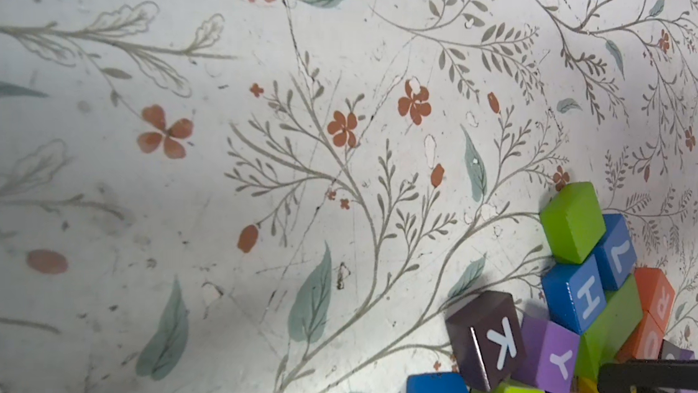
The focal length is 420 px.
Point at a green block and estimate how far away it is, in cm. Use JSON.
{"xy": [570, 217], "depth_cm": 21.6}
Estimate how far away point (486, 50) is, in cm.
20.1
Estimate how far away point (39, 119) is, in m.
0.106
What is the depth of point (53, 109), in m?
0.107
